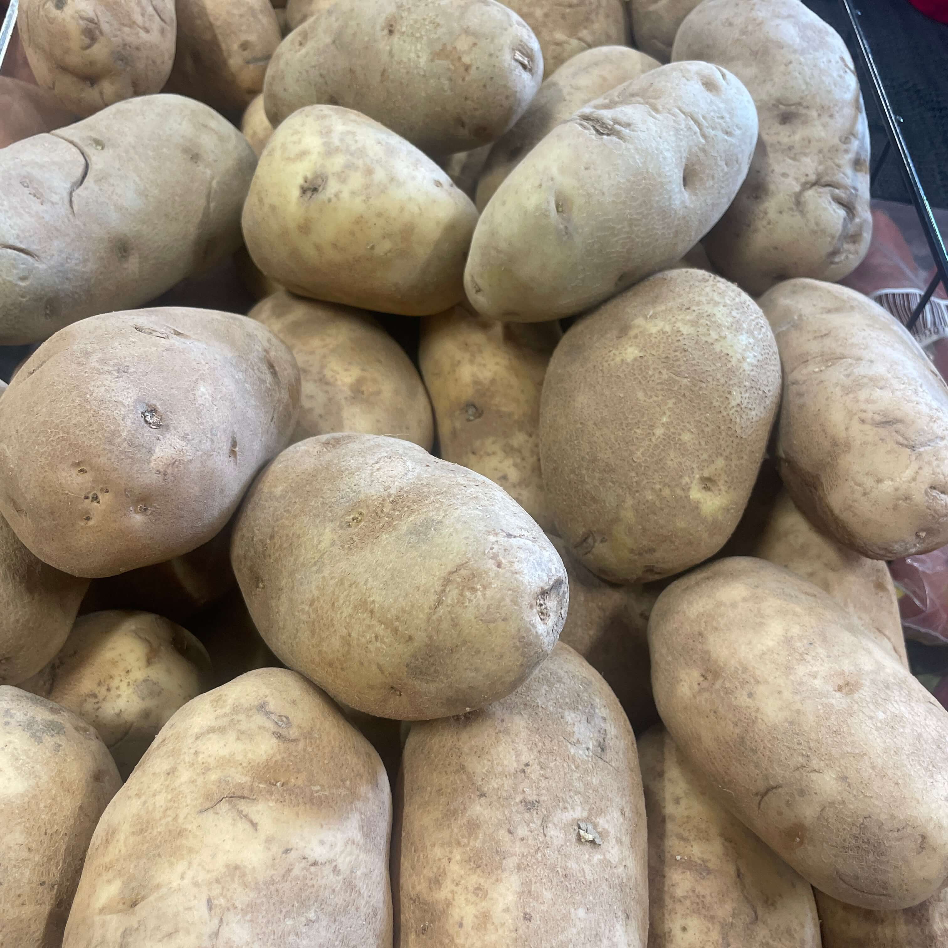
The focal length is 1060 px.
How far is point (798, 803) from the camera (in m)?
0.35
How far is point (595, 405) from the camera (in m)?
0.42
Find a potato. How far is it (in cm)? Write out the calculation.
Position in the image: (396, 576)
Endpoints: (243, 507), (550, 649)
Span in pixels = √((550 - 243)² + (649 - 507)²) = 338 px
Actual span ≈ 10.8 cm
Depth = focal length × actual span / span in pixels = 1060 × 10.8 / 338 = 33.9 cm
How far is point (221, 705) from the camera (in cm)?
34.1
